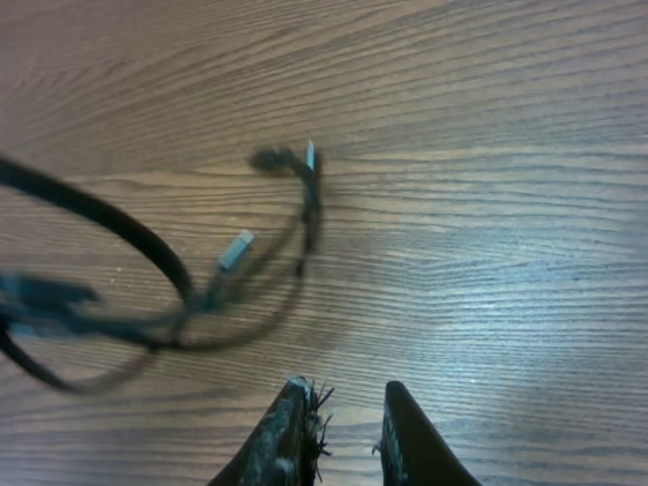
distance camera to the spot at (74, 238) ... 400 mm.
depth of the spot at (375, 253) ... 280 mm.
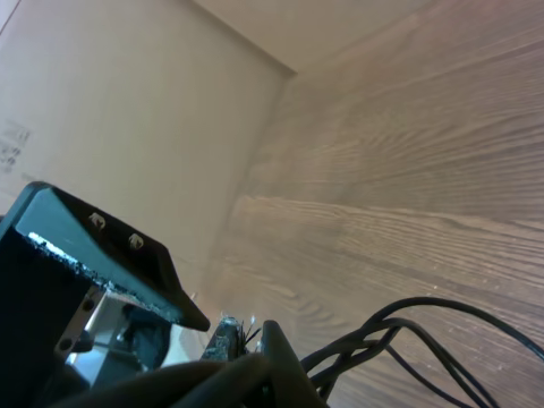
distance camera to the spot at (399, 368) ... 396 mm.
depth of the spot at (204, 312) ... 910 mm.
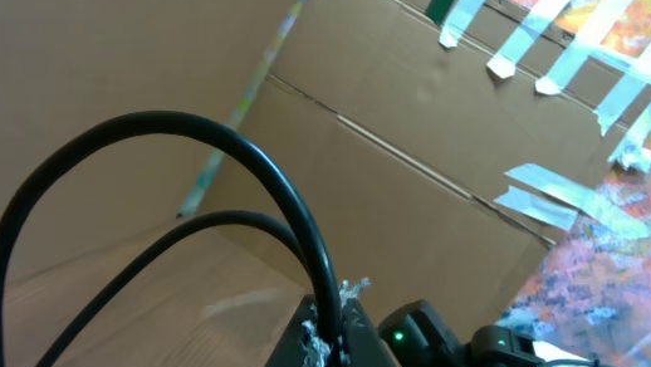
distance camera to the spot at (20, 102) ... 484 mm.
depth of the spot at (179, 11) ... 628 mm.
